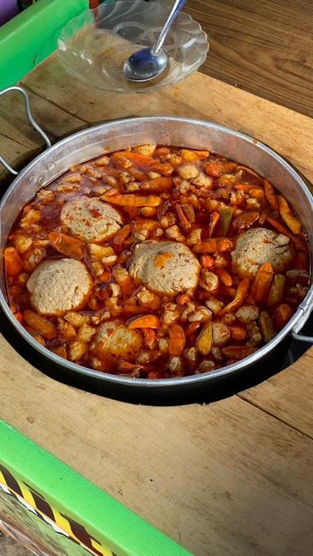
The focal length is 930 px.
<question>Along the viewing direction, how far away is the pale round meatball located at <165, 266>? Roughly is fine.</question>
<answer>1010 mm</answer>
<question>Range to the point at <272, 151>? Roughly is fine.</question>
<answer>1118 mm</answer>
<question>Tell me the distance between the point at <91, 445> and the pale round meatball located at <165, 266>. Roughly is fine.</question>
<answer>215 mm</answer>
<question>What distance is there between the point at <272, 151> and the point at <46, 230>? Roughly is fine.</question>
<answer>289 mm</answer>
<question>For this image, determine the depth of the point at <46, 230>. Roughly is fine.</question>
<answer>1069 mm</answer>
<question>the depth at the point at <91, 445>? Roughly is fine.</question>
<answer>915 mm</answer>
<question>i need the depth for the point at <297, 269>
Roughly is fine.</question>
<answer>1035 mm</answer>
